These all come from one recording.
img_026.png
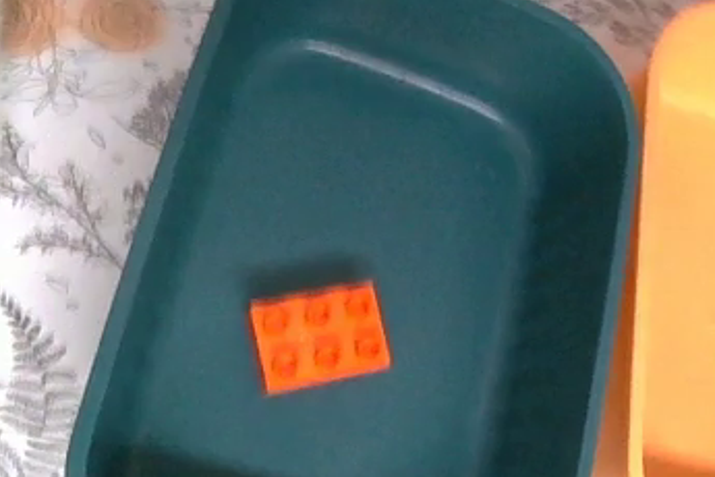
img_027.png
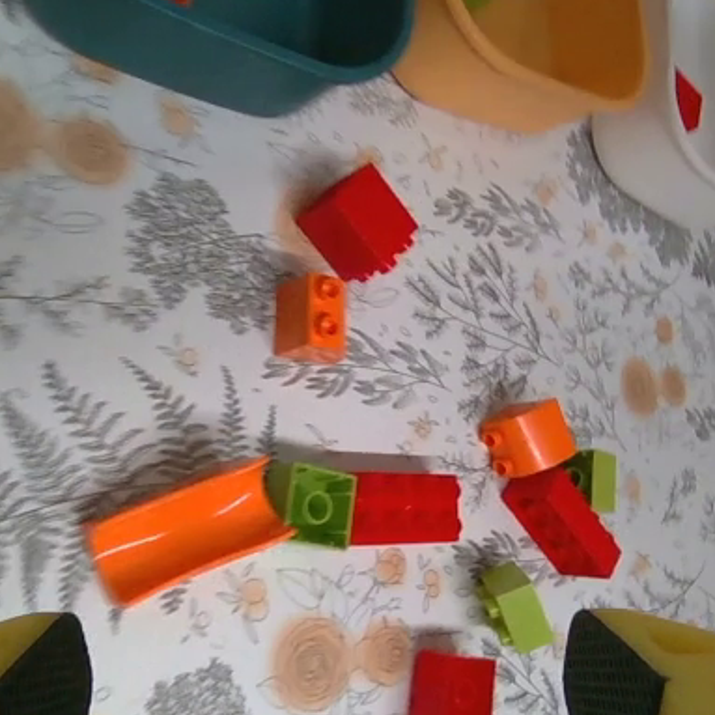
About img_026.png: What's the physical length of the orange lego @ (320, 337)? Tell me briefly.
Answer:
Maybe 4.7 centimeters.
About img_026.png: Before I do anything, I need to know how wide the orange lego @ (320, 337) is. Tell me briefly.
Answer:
Roughly 3.4 centimeters.
